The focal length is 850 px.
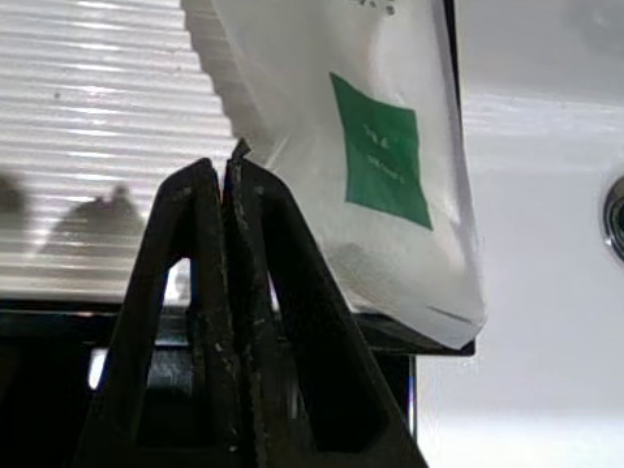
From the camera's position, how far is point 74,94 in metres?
0.178

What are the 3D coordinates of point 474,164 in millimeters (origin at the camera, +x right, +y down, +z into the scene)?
(81, -36, 463)

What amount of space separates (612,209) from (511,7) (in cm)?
16.3

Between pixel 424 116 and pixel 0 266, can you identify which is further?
pixel 424 116

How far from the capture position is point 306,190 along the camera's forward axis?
0.161 metres

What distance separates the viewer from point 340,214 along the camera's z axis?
16.2 cm

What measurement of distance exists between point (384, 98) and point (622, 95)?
1.081ft

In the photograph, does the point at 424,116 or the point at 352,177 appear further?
the point at 424,116

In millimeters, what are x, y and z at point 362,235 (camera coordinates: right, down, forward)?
(9, 0, 166)

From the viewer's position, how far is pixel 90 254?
0.572ft

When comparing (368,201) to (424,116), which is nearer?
(368,201)

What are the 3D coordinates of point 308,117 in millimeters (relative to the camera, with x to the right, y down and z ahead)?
(-2, -22, 165)

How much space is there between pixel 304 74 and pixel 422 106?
0.116 feet

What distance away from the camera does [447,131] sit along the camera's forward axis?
19.9cm

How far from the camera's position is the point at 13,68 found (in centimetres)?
17.4

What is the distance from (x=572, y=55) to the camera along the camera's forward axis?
429 millimetres

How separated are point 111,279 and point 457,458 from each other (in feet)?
0.941

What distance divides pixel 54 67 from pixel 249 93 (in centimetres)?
4.5

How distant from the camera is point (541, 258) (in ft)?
1.545

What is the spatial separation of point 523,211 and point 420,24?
28.5 centimetres

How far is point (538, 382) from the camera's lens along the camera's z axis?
17.82 inches
